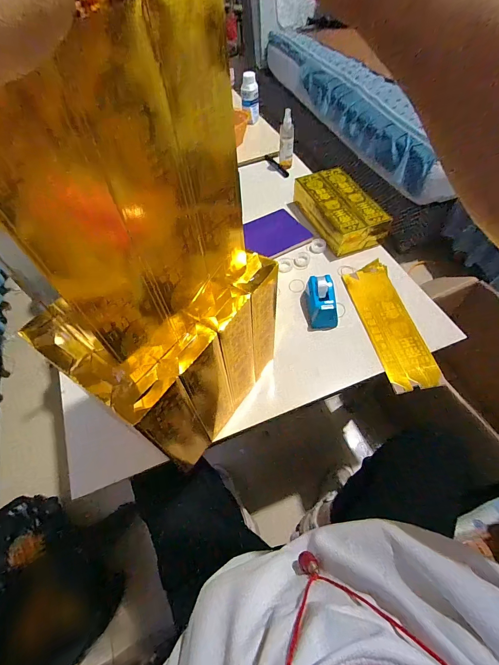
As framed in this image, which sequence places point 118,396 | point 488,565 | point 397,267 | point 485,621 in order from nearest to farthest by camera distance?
point 485,621 → point 488,565 → point 118,396 → point 397,267

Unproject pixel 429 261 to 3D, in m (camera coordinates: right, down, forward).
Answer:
(0.822, -0.321, 1.461)

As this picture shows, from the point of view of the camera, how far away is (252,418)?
584 mm

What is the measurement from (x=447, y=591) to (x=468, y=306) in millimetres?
994

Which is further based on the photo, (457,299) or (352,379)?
(457,299)

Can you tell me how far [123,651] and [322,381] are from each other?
899 mm

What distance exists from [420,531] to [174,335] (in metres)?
0.306

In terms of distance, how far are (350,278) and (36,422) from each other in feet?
4.257

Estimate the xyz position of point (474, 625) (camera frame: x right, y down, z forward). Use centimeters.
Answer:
(11.9, 15.5, 15.7)

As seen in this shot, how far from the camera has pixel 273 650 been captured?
6.89 inches

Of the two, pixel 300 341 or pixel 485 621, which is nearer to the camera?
pixel 485 621

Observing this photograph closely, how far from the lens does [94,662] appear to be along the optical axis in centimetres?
74.6

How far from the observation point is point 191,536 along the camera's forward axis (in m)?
0.562

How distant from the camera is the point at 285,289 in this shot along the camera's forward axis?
739 millimetres

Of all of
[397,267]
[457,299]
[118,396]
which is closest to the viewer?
[118,396]

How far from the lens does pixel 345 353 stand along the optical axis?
0.652 meters

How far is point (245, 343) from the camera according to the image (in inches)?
18.11

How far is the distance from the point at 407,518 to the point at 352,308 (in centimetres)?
49.3

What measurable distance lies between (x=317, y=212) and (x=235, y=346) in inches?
21.82

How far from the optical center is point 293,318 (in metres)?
0.697

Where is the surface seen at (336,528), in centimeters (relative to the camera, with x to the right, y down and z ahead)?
(8.4, 18.8, 29.3)

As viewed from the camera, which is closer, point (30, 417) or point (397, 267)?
point (397, 267)

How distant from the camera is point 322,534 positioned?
29.6 centimetres
